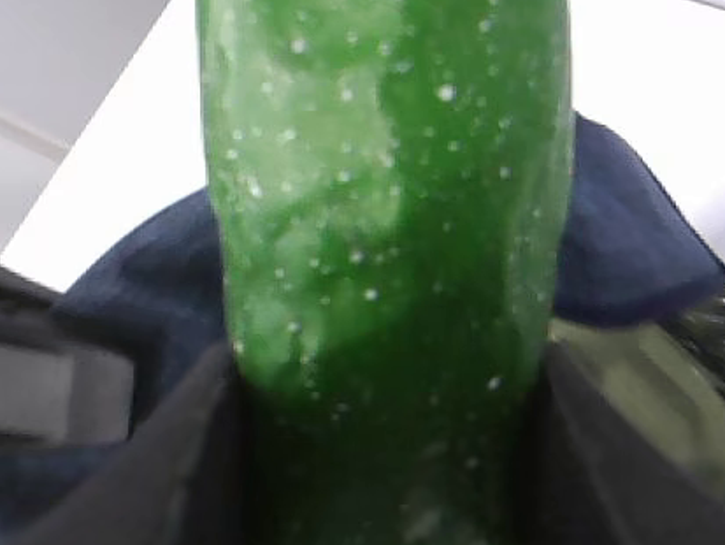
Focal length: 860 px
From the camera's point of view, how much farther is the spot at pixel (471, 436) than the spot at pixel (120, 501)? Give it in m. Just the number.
0.022
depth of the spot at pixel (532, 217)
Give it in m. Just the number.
0.097
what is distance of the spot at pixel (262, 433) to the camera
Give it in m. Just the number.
0.106
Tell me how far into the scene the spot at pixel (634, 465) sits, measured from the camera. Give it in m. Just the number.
0.086
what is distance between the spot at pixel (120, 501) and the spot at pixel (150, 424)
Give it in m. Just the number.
0.015
